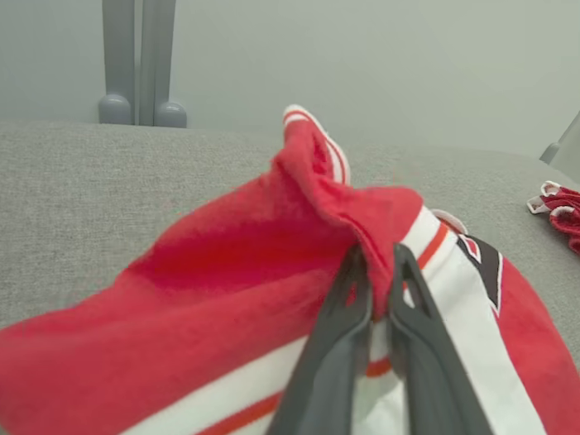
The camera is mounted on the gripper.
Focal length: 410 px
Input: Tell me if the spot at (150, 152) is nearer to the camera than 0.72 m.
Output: yes
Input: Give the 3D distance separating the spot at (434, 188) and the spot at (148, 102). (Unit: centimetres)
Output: 44.2 cm
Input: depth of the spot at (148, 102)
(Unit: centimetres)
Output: I'd say 62.1 cm.
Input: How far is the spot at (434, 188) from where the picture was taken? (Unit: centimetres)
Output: Depth: 35.7 cm.
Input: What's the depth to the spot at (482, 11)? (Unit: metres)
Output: 0.657 m from the camera.
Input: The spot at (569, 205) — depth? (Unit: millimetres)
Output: About 332 mm from the camera.
